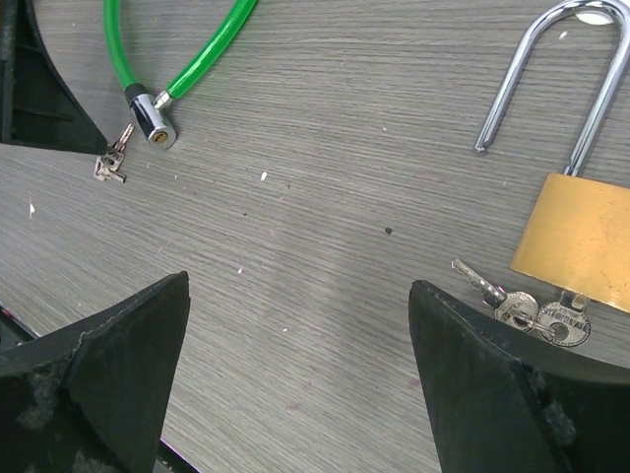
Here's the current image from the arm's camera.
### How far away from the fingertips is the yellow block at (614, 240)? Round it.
0.13 m

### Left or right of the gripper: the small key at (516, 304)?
Right

